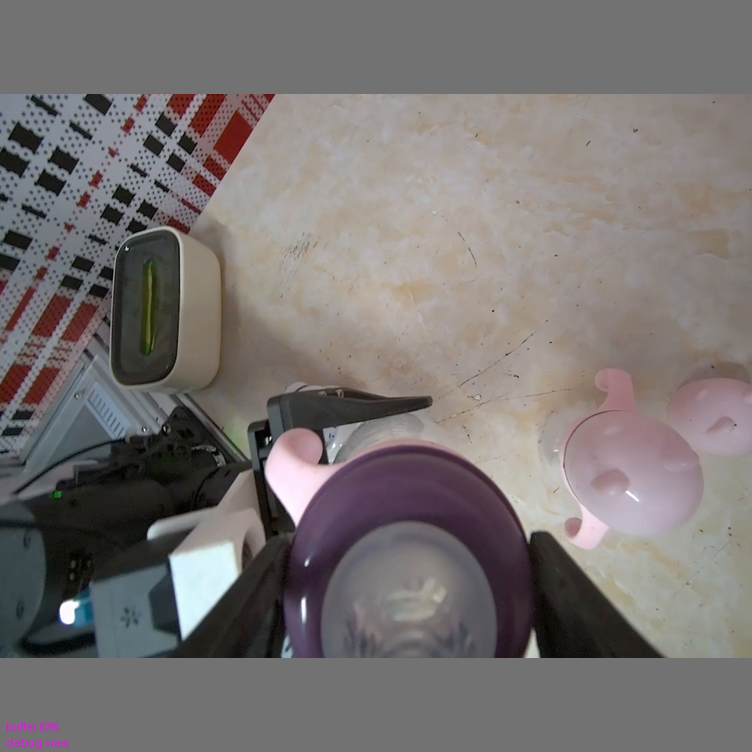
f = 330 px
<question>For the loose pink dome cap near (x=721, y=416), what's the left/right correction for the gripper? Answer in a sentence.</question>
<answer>Measured sideways from the fingers, the position of the loose pink dome cap near (x=721, y=416) is 0.265 m to the right.</answer>
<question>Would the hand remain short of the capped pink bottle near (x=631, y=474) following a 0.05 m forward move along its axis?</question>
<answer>Yes</answer>
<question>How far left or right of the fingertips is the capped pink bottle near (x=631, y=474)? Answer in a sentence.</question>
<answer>The lateral move that lines the hand up with the capped pink bottle near (x=631, y=474) is 0.118 m to the right.</answer>
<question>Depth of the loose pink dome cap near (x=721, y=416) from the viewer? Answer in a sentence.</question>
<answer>Relative to the camera, the loose pink dome cap near (x=721, y=416) sits at a depth of 0.281 m.</answer>
